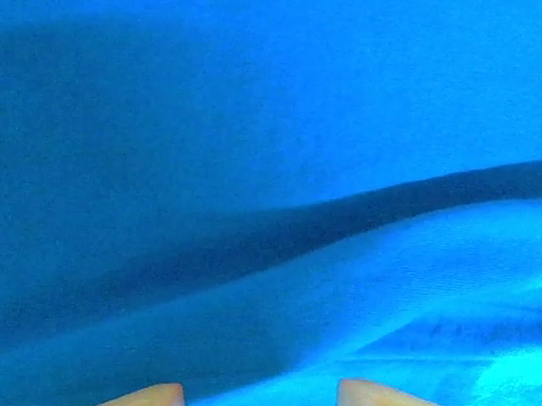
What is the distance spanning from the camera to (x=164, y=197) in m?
0.110

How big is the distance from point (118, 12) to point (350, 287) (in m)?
0.080

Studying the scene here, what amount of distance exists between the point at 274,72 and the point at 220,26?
0.61 inches

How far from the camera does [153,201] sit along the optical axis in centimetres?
10.9

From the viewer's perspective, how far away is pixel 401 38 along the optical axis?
0.127 metres

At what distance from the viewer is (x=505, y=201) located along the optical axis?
14.0 centimetres

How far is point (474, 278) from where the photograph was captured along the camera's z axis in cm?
13.7

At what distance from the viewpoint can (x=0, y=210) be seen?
0.098 metres

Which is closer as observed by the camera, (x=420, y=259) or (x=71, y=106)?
(x=71, y=106)

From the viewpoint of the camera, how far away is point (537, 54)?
0.144m

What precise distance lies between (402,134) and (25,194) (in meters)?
0.090

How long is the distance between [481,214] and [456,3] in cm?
5.4

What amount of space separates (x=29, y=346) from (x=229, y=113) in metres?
0.066

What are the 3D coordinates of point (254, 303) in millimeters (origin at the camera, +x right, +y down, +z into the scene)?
(-4, 23, 118)

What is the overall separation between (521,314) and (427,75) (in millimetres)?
77

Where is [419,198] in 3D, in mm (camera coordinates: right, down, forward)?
(39, -1, 134)

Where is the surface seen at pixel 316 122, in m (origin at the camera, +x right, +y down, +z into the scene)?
(0.011, -0.019, 0.123)

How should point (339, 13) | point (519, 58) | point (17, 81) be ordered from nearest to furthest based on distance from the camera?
1. point (17, 81)
2. point (339, 13)
3. point (519, 58)

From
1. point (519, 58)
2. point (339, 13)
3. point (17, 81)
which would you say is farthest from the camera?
point (519, 58)

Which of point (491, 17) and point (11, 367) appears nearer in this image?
point (11, 367)

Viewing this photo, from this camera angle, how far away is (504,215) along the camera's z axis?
139 millimetres

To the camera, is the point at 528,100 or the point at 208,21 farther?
the point at 528,100

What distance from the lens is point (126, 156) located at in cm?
10.6
